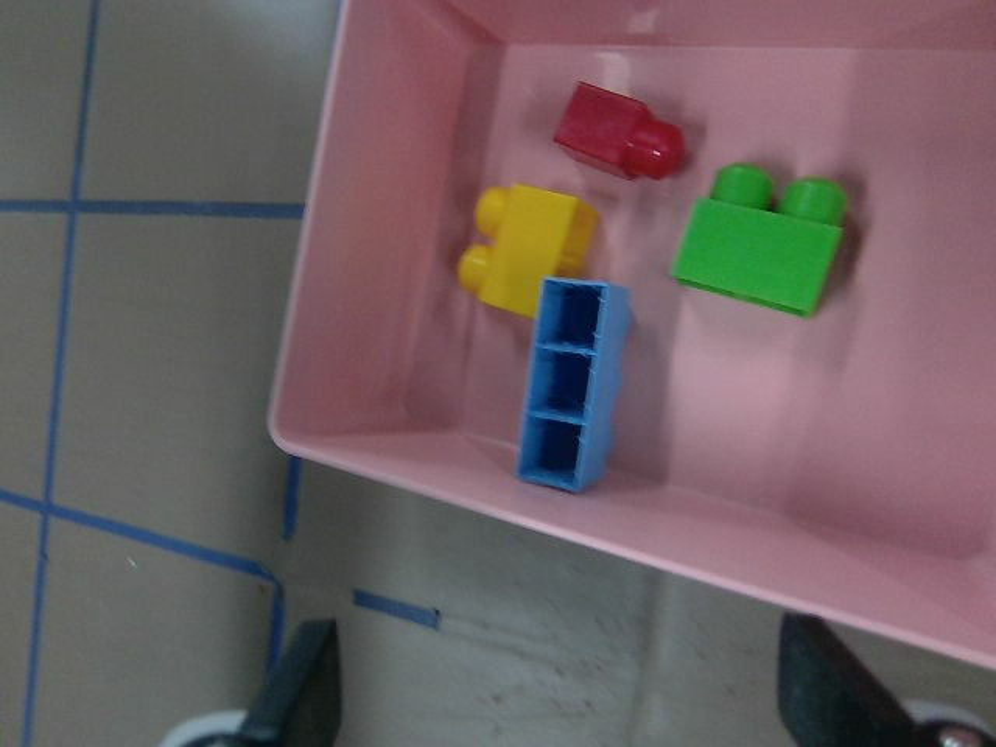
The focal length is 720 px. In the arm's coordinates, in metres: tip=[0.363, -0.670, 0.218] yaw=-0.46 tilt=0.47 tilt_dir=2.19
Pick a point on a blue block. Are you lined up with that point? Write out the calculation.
Blue block: at (582, 322)
Spot straight below the gripper: (669, 555)
Offset right in the image: about -0.051 m
Offset up in the image: about 0.102 m
Image right, in the arm's axes = (cos(yaw), sin(yaw)) = (cos(-0.46), sin(-0.46)) = (0.896, -0.444)
Image up, in the arm's axes = (-sin(yaw), cos(yaw)) = (0.444, 0.896)
Move = offset right * image right + offset up * image up = -0.051 * (0.896, -0.444) + 0.102 * (0.444, 0.896) = (0.000, 0.114) m
Goal = tip + move = (0.363, -0.670) + (0.000, 0.114) = (0.363, -0.556) m
Length of the move = sqrt(0.000^2 + 0.114^2) = 0.114 m
Lined up (within 0.02 m)? 0.114 >= 0.02, so no
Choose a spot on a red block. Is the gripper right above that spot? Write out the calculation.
Red block: at (610, 131)
Spot straight below the gripper: (669, 555)
Offset right in the image: about -0.029 m
Offset up in the image: about 0.192 m
Image right, in the arm's axes = (cos(yaw), sin(yaw)) = (cos(-0.46), sin(-0.46)) = (0.896, -0.444)
Image up, in the arm's axes = (-sin(yaw), cos(yaw)) = (0.444, 0.896)
Move = offset right * image right + offset up * image up = -0.029 * (0.896, -0.444) + 0.192 * (0.444, 0.896) = (0.059, 0.185) m
Goal = tip + move = (0.363, -0.670) + (0.059, 0.185) = (0.422, -0.485) m
Length of the move = sqrt(0.059^2 + 0.185^2) = 0.194 m
Lined up (within 0.02 m)? 0.194 >= 0.02, so no
